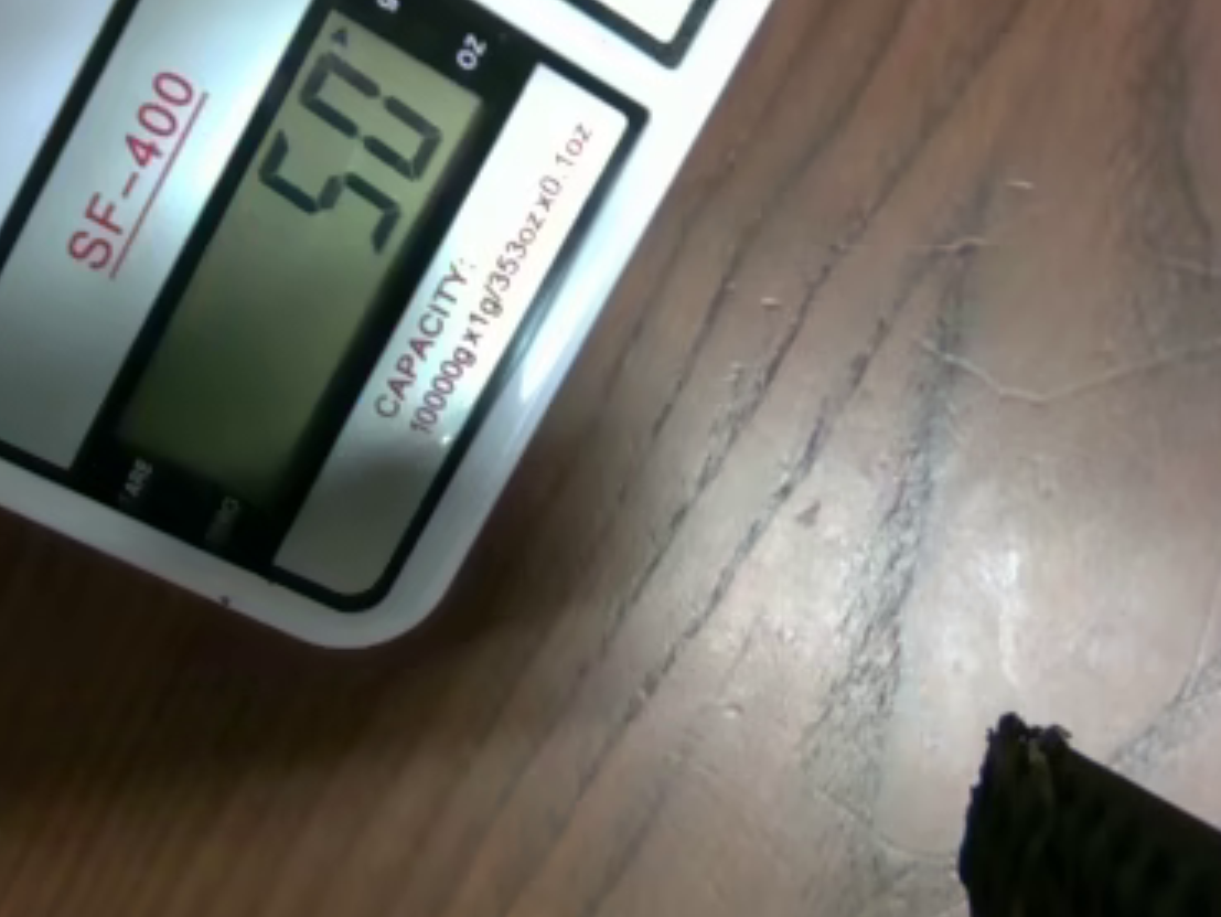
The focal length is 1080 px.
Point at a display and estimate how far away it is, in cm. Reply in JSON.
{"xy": [325, 216], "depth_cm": 12.1}
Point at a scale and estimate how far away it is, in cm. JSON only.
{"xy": [163, 249], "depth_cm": 11.9}
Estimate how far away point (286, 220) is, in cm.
12.1
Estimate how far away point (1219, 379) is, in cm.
15.3
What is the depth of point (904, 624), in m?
0.153
